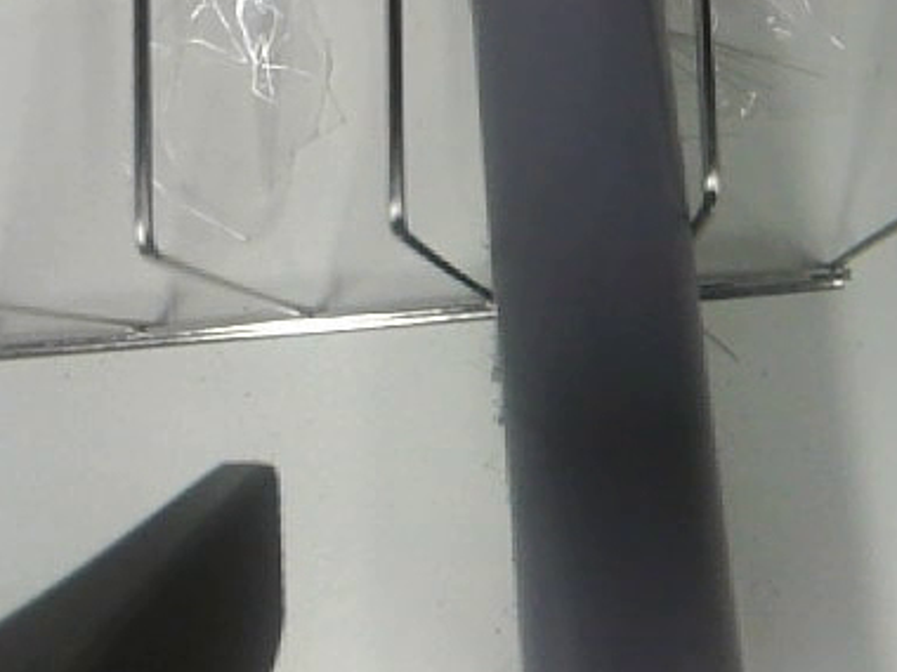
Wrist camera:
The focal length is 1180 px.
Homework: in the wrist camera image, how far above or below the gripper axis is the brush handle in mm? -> Looks like 7 mm up.
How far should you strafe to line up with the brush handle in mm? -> About 4 mm to the left.
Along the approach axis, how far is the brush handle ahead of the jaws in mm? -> Still 45 mm.
